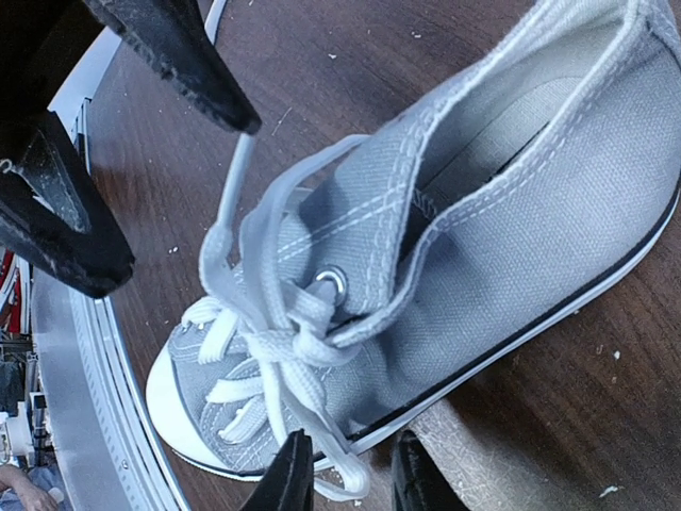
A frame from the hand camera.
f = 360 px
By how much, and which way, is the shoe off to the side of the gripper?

1.1 in right

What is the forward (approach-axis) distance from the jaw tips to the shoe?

Approximately 0.7 in

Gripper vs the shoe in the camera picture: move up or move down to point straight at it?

Up

